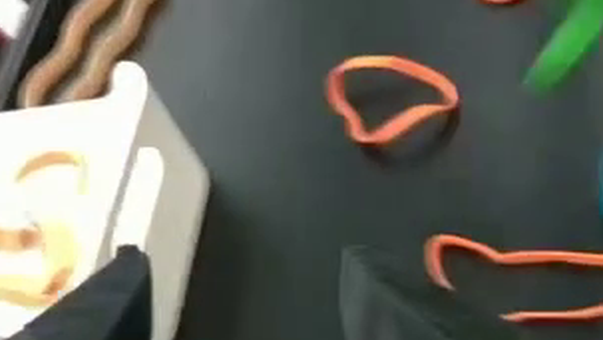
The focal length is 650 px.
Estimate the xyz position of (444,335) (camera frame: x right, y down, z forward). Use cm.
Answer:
(1.5, 1.8, 7.6)

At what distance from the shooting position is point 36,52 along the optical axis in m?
0.466

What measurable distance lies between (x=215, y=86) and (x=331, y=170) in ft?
0.339

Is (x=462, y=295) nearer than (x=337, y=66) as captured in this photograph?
Yes

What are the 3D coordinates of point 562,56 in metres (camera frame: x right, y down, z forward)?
(0.116, -0.052, 0.316)

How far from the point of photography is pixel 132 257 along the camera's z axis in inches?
3.83

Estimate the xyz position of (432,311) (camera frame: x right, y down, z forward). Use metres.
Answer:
(0.015, 0.017, 0.082)

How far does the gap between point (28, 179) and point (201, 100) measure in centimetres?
11.7

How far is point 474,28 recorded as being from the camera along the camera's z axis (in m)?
0.342

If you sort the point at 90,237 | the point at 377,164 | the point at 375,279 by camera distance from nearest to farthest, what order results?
1. the point at 375,279
2. the point at 90,237
3. the point at 377,164

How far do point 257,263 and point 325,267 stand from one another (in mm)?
35

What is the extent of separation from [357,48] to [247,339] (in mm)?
168

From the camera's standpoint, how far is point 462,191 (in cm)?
29.9

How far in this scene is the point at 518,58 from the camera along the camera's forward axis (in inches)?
12.75

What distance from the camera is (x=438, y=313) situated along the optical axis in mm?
81

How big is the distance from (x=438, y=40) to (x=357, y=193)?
9.4 cm

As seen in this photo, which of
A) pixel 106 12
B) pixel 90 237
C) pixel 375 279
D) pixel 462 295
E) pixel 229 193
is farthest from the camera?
pixel 106 12

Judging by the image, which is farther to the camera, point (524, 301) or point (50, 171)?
point (50, 171)

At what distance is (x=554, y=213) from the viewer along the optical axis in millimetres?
281

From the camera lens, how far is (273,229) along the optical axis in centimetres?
32.4

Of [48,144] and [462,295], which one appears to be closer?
[462,295]

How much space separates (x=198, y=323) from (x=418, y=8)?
204 mm

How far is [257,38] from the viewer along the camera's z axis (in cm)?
39.7
